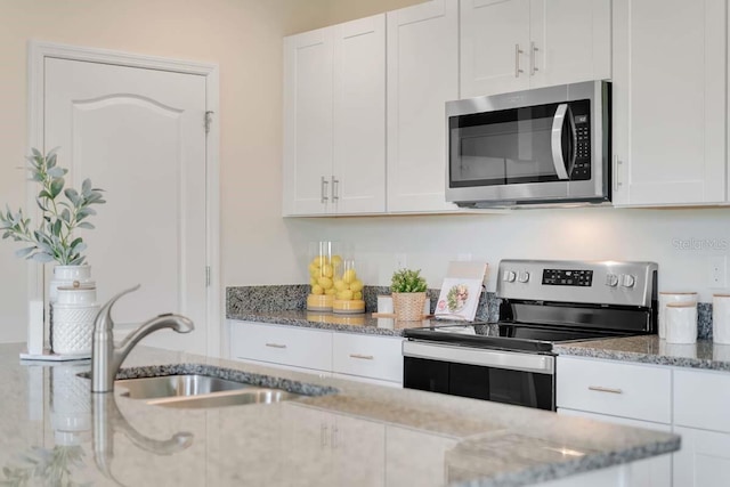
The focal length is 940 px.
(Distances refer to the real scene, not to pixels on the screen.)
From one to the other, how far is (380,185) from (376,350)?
2.71 feet

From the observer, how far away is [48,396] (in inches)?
79.4

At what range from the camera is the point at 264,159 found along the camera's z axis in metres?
4.73

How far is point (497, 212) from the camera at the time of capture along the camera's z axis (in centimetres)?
400

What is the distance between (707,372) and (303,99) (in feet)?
8.41

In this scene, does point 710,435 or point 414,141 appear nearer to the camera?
point 710,435

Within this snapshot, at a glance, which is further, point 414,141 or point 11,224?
point 414,141

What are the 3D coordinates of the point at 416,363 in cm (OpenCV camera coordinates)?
(20, 46, 358)

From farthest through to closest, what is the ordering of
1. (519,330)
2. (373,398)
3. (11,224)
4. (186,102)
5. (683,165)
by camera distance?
(186,102)
(519,330)
(683,165)
(11,224)
(373,398)

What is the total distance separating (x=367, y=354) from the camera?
382 cm

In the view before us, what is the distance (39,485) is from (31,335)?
1.46m

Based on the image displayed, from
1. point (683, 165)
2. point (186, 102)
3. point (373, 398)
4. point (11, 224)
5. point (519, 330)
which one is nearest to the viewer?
point (373, 398)

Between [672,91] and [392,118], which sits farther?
[392,118]

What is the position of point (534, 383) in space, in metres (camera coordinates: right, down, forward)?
(0.57, 0.47, 3.15)

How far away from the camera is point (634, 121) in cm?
323

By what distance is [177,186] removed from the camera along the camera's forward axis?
4430 mm

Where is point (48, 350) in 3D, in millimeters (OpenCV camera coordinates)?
(-907, 307, 2684)

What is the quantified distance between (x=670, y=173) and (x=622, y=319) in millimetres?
674

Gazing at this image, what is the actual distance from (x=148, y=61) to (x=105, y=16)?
272mm

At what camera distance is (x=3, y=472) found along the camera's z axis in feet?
4.34

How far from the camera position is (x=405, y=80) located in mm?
4094

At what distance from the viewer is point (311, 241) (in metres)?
4.96

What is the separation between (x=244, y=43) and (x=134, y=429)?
10.9 ft
